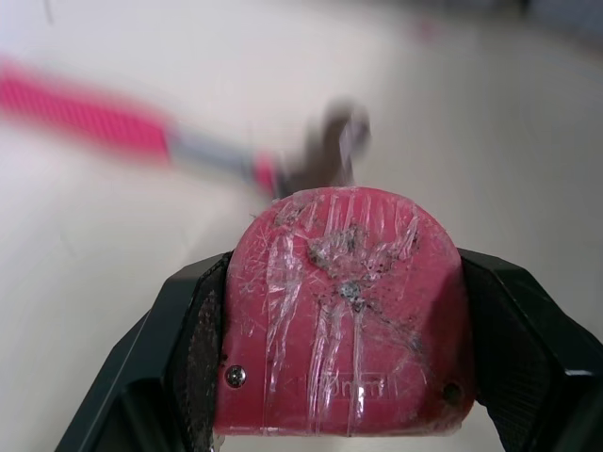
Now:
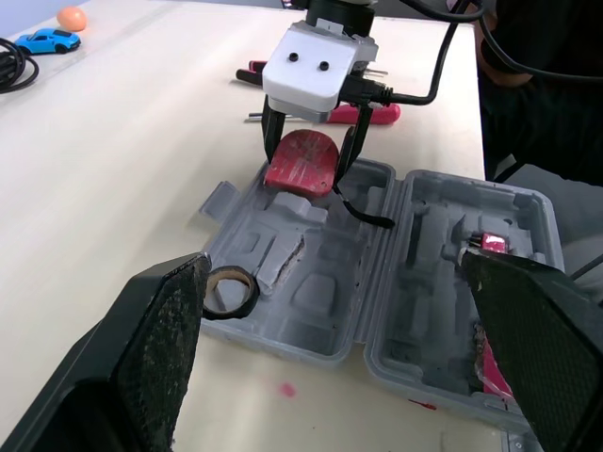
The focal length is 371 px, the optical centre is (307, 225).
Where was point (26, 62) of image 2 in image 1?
out of view
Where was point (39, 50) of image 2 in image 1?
out of view
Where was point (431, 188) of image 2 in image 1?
out of view
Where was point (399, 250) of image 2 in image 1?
out of view
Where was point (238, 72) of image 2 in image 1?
out of view
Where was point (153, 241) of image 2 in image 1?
out of view
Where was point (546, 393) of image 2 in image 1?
on the gripper
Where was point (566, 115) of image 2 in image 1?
out of view
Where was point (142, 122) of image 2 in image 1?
out of view
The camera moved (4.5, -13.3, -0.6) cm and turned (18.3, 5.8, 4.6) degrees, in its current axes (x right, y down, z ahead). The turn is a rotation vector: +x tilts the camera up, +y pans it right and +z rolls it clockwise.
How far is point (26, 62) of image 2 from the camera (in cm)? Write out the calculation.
Same point in image 1: out of view, so can't triangulate
Depth by eye: about 53.4 cm
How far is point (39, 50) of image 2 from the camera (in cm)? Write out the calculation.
Same point in image 1: out of view, so can't triangulate
Depth by eye: about 55.1 cm
